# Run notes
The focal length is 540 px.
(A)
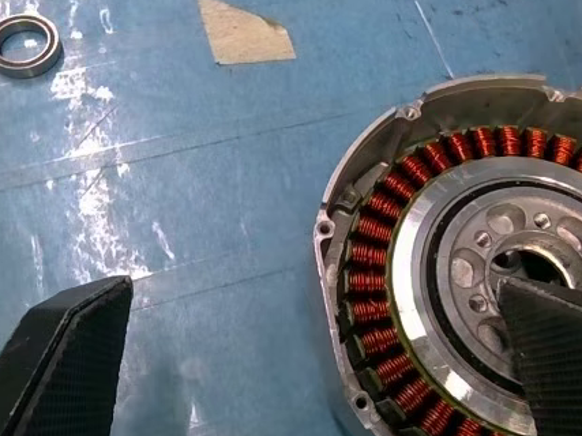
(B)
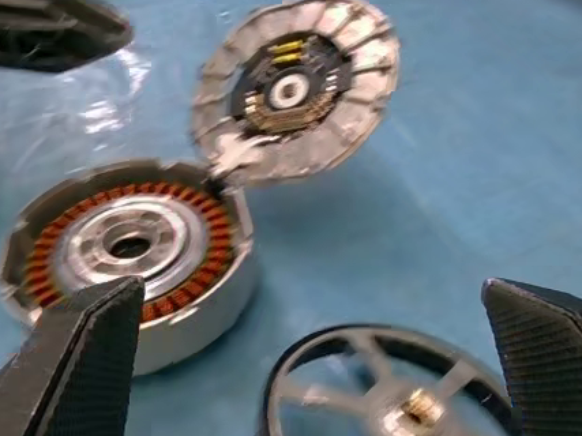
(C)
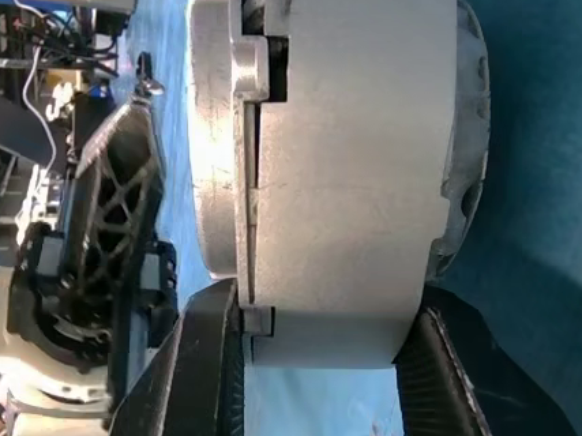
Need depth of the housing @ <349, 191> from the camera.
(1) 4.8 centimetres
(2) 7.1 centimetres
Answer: 2
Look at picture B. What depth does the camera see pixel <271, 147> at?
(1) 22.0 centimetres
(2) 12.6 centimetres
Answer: 1
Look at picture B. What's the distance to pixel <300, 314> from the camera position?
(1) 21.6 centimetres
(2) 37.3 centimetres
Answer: 1
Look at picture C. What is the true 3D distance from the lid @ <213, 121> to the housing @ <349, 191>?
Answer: 2.3 centimetres
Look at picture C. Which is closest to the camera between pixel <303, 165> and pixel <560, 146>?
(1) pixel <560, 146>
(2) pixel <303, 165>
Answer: 2
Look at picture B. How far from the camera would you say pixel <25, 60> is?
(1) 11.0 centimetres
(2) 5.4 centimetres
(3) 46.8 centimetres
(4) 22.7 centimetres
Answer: 4
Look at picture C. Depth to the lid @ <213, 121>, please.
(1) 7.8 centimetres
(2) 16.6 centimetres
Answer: 1
